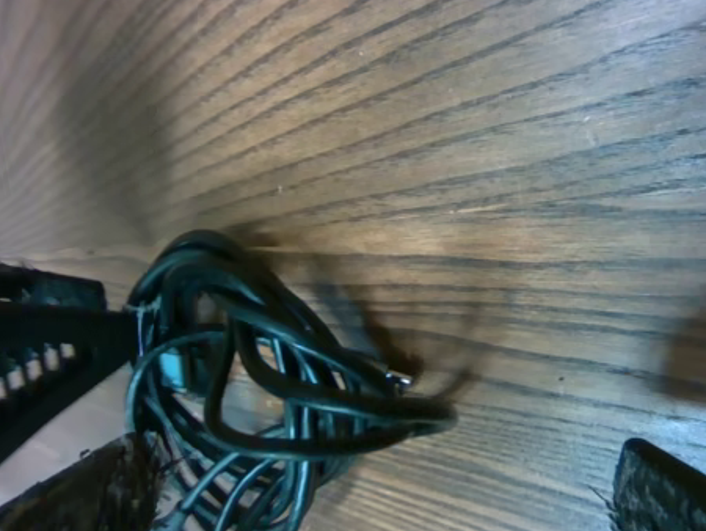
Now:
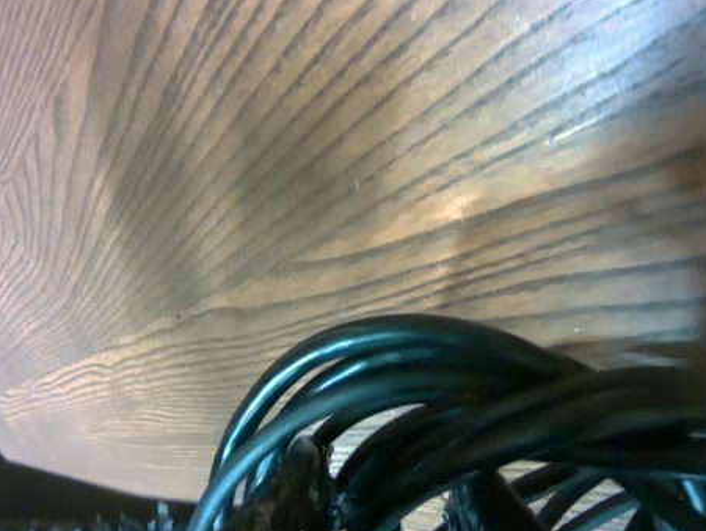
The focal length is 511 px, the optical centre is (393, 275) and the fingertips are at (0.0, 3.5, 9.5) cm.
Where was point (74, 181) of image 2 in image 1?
[11, 84]
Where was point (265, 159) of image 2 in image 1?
[201, 134]
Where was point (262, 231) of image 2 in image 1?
[185, 201]
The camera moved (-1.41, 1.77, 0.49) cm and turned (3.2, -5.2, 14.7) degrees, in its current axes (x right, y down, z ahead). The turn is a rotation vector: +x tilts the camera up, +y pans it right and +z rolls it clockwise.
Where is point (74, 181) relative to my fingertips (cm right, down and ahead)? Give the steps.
In image 1: (11, 84)
Lens distortion: small
Without the rotation = (11, 84) rotated by (-3.2, 5.2, -14.7) degrees = (54, 215)
Shift in y = 215 - 181 = 34 px
Pixels from centre = 215 - 275 = -60 px
Depth = (focal length · move down - pixels from centre · move ahead) / shift = (511 · 1.77 - (-60) · 0.49) / 34 = (904.47 - (-29.4)) / 34 = 933.87 / 34 = 27.5 cm
Right of the camera ≈ -17.4 cm
Down from the camera ≈ -5.1 cm
Offset = (right, down, depth) - fingertips = (-17.4, -5.1, 27.5) - (0.0, 3.5, 9.5) = (-17.4, -8.6, 18.0) cm
Would closing now pinch that exact spot? no
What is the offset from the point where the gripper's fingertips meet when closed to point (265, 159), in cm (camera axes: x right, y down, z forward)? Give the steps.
In image 1: (201, 134)
Lens distortion: small
Without the rotation = (201, 134) rotated by (-3.2, 5.2, -14.7) degrees = (229, 213)
Shift in y = 213 - 159 = 54 px
Pixels from centre = 213 - 275 = -62 px
Depth = (focal length · move down - pixels from centre · move ahead) / shift = (511 · 1.77 - (-62) · 0.49) / 54 = (904.47 - (-30.38)) / 54 = 934.85 / 54 = 17.3 cm
Right of the camera = (x - centre x) · depth / focal length = (265 - 393) · 17.3 / 511 = -4.3 cm
Down from the camera = (y - centre y) · depth / focal length = (159 - 275) · 17.3 / 511 = -3.9 cm
Offset = (right, down, depth) - fingertips = (-4.3, -3.9, 17.3) - (0.0, 3.5, 9.5) = (-4.3, -7.4, 7.8) cm
Would closing now pinch that exact spot? no
